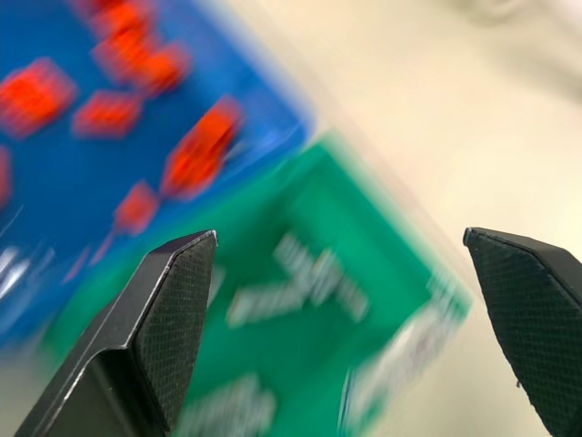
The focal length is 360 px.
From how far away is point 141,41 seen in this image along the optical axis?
26.3cm

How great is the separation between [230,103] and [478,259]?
0.682ft

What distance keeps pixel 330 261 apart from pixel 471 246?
0.463 ft

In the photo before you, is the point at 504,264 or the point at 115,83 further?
the point at 115,83

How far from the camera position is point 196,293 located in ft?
0.279

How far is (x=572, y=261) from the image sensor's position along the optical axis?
7.1 cm

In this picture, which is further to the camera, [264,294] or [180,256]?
[264,294]

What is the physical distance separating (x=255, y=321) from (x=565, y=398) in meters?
0.169

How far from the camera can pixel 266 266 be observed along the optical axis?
23.0 centimetres

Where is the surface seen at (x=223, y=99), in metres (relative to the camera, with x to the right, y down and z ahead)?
(-0.046, -0.086, 0.259)

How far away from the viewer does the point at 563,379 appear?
0.216 feet

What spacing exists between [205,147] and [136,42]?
0.100m

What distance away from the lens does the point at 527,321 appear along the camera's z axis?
7.5 centimetres

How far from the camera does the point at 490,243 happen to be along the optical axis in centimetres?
9.1

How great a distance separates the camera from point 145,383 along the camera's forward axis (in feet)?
0.200

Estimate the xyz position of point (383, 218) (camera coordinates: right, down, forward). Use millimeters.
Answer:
(59, 0, 220)

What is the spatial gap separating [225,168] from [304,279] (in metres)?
0.090

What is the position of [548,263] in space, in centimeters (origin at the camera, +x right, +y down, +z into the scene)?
(5.3, 0.9, 7.1)

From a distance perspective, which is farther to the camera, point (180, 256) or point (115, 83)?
point (115, 83)

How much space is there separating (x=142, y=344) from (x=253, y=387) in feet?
0.520

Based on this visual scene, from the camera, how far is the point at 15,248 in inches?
7.66
